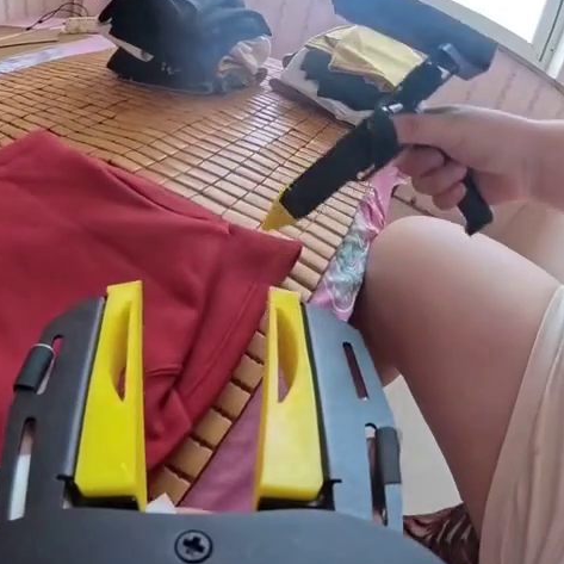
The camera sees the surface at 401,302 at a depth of thirty-two centimetres.
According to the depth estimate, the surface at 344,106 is fifty-six centimetres from the camera.
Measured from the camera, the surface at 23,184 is twenty-two centimetres away.
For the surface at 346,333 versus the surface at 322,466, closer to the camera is the surface at 322,466.
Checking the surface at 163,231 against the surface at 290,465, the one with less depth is the surface at 290,465.
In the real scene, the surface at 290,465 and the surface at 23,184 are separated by twenty-nine centimetres, point to point.
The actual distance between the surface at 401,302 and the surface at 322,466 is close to twenty-seven centimetres.
